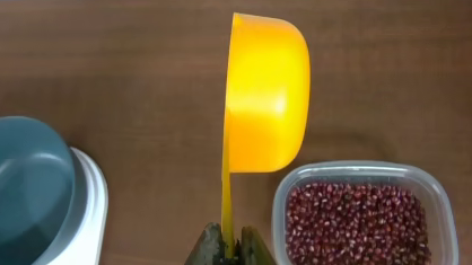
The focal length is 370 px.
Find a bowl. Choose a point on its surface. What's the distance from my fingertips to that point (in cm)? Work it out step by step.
Where the fingertips would meet: pixel (235, 243), depth: about 9.5 cm
Bowl: pixel (403, 176), depth: about 35.0 cm
Ahead = object depth - fingertip depth = 35.0 - 9.5 = 25.5 cm
Right of the fingertips: about 16.1 cm
Down from the fingertips: about 3.0 cm
Distance = sqrt(ahead^2 + right^2 + down^2) = sqrt(25.5^2 + 16.1^2 + 3.0^2) = 30.3 cm
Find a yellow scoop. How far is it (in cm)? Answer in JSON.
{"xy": [268, 70], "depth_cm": 11.4}
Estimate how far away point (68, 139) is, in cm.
48.5
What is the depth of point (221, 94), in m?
0.49
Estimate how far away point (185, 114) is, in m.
0.48
